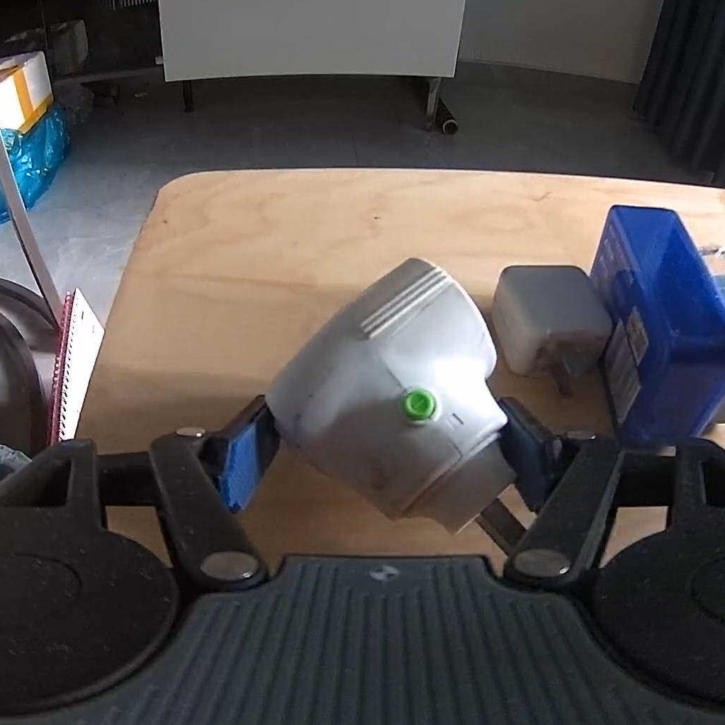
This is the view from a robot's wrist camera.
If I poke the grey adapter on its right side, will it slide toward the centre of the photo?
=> yes
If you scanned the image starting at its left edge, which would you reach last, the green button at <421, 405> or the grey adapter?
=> the grey adapter
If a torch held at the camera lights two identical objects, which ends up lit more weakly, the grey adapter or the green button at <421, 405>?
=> the grey adapter
